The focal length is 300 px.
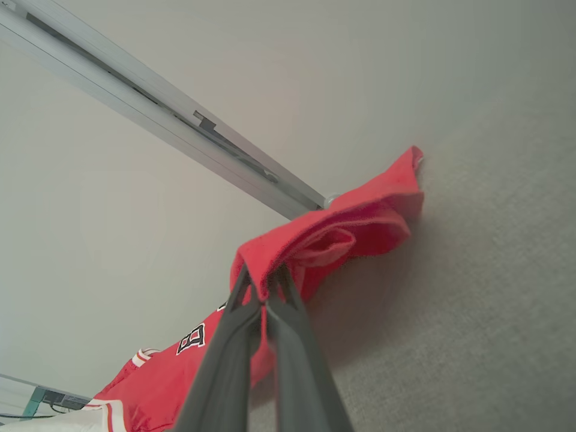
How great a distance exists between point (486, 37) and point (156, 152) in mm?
458

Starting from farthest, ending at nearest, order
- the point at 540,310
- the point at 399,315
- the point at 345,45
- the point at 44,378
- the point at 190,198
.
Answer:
the point at 44,378
the point at 190,198
the point at 345,45
the point at 399,315
the point at 540,310

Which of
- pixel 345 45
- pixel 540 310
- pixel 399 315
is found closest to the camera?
pixel 540 310

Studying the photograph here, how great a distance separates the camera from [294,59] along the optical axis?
37.2cm

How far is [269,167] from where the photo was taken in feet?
1.52

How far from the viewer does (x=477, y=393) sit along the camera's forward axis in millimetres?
135

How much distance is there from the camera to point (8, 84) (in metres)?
0.36

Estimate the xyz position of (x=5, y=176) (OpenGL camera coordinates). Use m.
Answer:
(-0.472, 0.066, -0.438)

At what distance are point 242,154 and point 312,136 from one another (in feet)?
0.36

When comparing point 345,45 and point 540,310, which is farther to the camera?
point 345,45

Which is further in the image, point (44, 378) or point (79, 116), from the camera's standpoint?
point (44, 378)

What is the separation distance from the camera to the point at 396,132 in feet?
1.43

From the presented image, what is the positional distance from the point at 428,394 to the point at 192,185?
1.357 ft

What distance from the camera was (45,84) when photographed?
1.198 ft

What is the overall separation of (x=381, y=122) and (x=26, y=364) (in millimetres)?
1130

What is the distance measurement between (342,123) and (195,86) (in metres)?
0.21

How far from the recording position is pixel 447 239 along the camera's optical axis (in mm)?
199

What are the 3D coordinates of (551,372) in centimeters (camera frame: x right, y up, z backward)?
(10.3, -6.2, -12.0)

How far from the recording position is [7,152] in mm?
415

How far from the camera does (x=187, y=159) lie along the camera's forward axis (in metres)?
0.44

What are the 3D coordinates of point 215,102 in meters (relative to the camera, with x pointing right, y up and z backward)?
(-0.102, 0.159, -0.401)

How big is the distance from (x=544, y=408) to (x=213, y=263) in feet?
1.70

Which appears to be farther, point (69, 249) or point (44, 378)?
point (44, 378)
